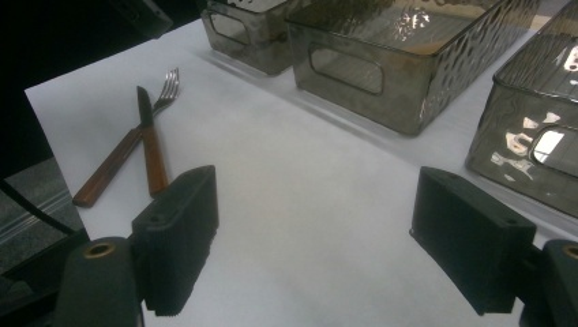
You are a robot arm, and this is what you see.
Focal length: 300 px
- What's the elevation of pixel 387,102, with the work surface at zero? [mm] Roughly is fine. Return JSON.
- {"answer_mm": 29}
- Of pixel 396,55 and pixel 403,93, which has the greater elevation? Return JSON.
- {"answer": "pixel 396,55"}
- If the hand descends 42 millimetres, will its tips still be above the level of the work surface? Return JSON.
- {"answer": true}
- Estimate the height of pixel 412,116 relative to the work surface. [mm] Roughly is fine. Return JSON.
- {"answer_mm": 24}
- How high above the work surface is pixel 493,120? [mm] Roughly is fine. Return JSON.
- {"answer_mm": 51}
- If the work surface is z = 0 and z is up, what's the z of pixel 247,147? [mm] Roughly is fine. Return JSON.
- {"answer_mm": 0}
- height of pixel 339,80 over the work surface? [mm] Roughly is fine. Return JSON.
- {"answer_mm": 33}
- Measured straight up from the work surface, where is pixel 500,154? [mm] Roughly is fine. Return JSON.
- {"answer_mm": 29}
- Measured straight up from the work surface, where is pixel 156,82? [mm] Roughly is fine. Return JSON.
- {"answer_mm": 0}
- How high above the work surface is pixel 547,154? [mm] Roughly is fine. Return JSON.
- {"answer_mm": 42}
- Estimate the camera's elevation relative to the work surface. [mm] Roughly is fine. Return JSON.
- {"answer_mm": 183}
